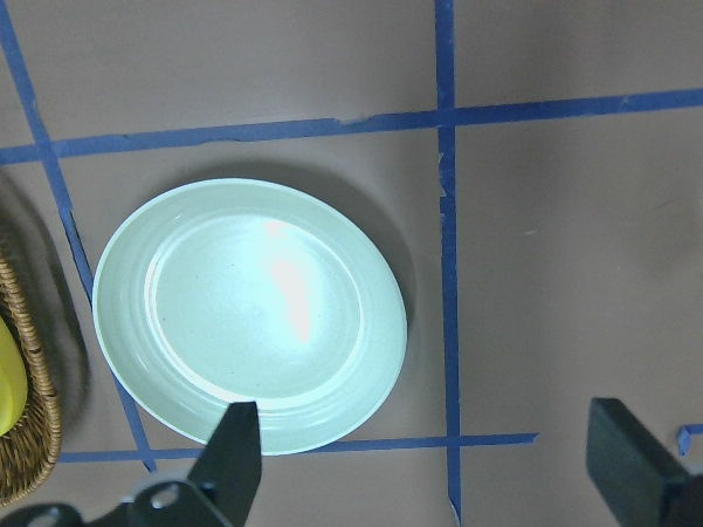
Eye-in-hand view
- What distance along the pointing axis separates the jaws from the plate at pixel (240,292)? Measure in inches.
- 7.6 in
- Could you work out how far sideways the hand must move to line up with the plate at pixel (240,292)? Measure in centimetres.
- left 10.8 cm
